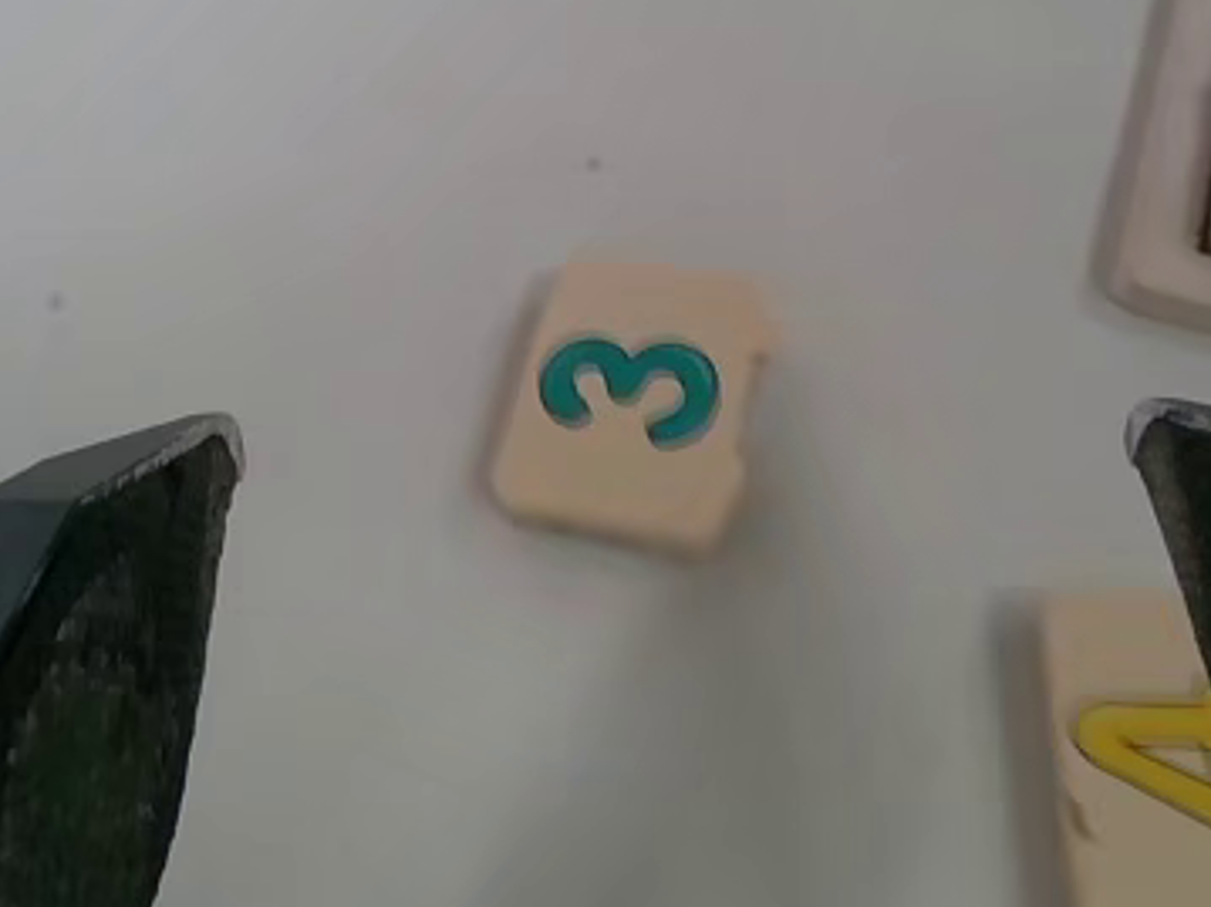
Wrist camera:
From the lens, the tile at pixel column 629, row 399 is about 15.5 cm away.
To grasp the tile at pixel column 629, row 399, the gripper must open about 2.7 cm.
